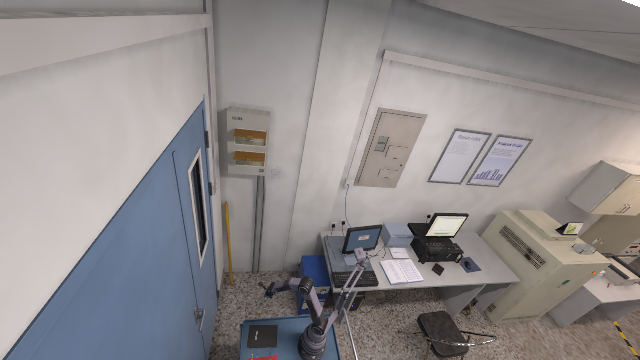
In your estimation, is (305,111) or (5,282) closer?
(5,282)

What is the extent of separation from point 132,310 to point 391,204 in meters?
2.476

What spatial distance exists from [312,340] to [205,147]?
146.4 centimetres

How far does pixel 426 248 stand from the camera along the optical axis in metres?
2.609

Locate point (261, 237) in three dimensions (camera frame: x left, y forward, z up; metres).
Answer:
(0.656, 2.678, -0.645)

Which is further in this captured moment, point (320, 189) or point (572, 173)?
point (572, 173)

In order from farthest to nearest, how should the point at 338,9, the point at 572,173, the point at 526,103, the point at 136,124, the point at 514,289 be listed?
the point at 572,173, the point at 514,289, the point at 526,103, the point at 338,9, the point at 136,124

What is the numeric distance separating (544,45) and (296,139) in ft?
7.296

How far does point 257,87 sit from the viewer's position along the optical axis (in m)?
1.809

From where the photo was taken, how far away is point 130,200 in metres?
0.677

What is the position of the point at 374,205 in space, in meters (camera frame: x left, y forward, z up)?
(-0.623, 2.733, -0.292)

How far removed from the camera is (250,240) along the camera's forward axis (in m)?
2.719

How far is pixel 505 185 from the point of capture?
2.914m

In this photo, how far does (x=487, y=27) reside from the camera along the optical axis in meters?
1.841

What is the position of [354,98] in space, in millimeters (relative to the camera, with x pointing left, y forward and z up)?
(-283, 1961, 669)

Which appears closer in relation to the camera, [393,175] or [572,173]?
[393,175]

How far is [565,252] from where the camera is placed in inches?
100.05

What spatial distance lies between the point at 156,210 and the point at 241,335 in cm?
150.6

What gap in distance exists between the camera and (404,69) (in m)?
1.917

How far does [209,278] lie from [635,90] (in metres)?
4.498

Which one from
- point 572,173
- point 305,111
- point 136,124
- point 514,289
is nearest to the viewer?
point 136,124

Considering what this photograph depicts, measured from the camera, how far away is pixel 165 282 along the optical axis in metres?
0.999

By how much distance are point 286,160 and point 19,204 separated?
1.859 m
